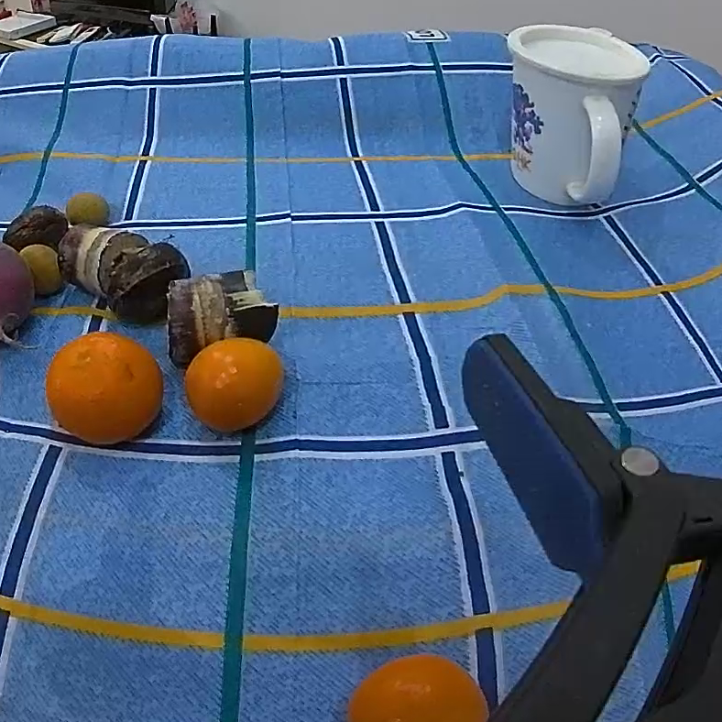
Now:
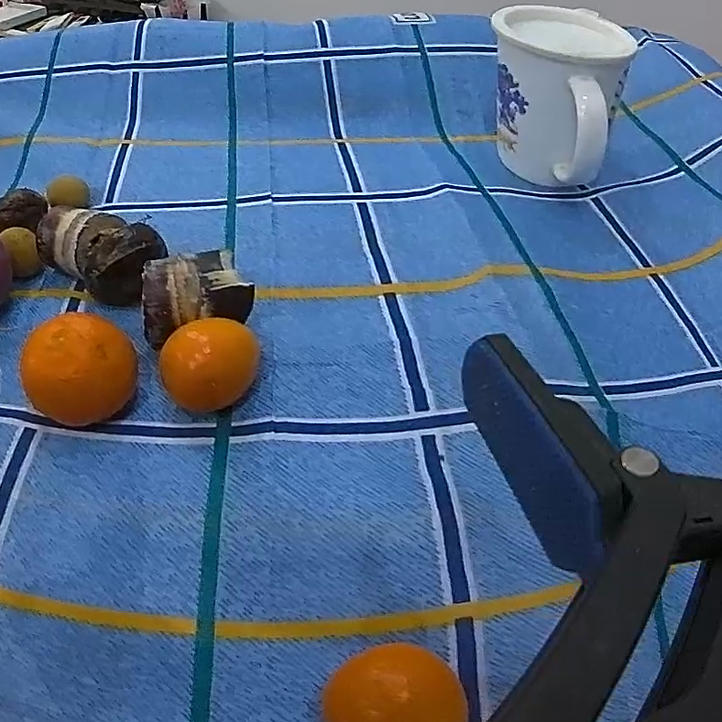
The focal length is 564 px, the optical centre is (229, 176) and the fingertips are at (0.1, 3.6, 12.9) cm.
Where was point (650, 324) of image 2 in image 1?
[660, 342]
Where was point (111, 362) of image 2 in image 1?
[137, 382]
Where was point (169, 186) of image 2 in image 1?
[188, 204]
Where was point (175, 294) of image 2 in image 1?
[200, 314]
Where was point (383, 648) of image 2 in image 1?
[406, 659]
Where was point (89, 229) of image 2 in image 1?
[112, 248]
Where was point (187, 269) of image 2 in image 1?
[212, 290]
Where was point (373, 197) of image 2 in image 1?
[390, 216]
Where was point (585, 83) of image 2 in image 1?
[599, 103]
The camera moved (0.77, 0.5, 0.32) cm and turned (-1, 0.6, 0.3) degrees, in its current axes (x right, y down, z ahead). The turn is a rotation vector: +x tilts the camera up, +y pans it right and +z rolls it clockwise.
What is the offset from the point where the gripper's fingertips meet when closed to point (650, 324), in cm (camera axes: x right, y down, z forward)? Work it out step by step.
In image 1: (660, 342)
Lens distortion: too large to triangulate
Depth by eye ≈ 20.7 cm
Right of the camera ≈ 20.1 cm
Down from the camera ≈ 7.1 cm
From the fingertips = (right, down, depth) - fingertips = (20.1, 7.1, 20.7) - (0.1, 3.6, 12.9) = (20.0, 3.5, 7.8) cm
Is that point where the fingertips would close? no
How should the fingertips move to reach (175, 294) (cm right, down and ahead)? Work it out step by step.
In image 1: (200, 314)
Lens distortion: small
Corrected for the turn = (200, 314) rotated by (1, -0.6, -0.3) degrees = (195, 304)
Shift in x = 195 - 175 = 20 px
Pixels from centre = 195 - 229 = -34 px
Depth = (focal length · move right - pixels from centre · move ahead) / shift = (564 · 0.77 - (-34) · 0.32) / 20 = (434.28 - (-10.88)) / 20 = 445.16 / 20 = 22.3 cm
Right of the camera = (x - centre x) · depth / focal length = (175 - 229) · 22.3 / 564 = -2.1 cm
Down from the camera = (y - centre y) · depth / focal length = (294 - 176) · 22.3 / 564 = 4.7 cm
From the fingertips = (right, down, depth) - fingertips = (-2.1, 4.7, 22.3) - (0.1, 3.6, 12.9) = (-2.2, 1.1, 9.4) cm
Is that point where the fingertips would close? no
